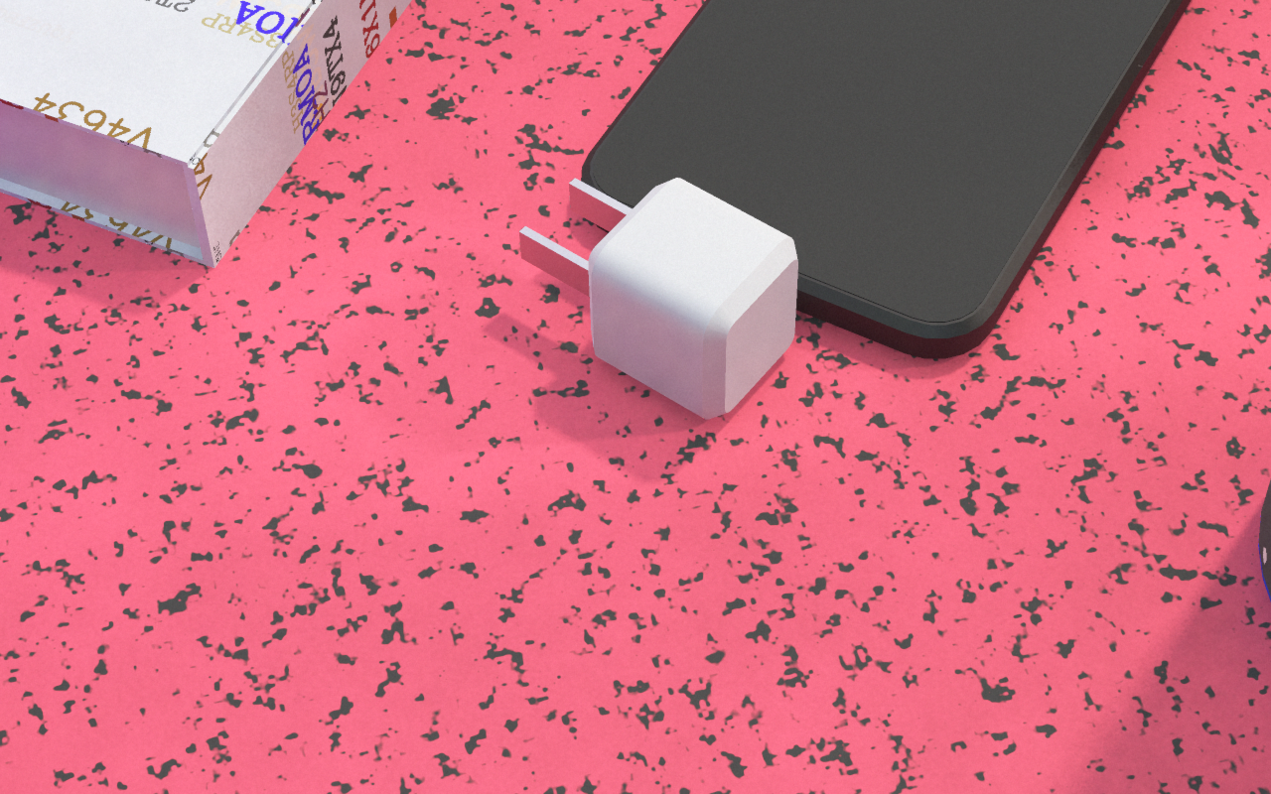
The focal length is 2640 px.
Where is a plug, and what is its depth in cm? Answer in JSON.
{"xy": [680, 291], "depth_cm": 39.1}
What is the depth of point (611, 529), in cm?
39.6
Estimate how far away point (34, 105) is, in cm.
41.8
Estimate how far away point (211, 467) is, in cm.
40.4
